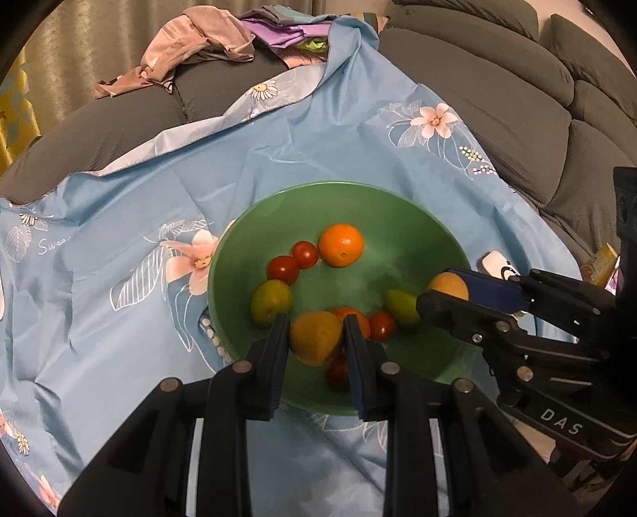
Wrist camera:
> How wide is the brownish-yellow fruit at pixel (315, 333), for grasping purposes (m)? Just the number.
0.022
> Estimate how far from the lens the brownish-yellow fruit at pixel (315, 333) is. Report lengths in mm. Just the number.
102
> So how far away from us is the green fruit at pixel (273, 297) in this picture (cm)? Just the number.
20.5
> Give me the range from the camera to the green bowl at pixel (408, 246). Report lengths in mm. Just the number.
242
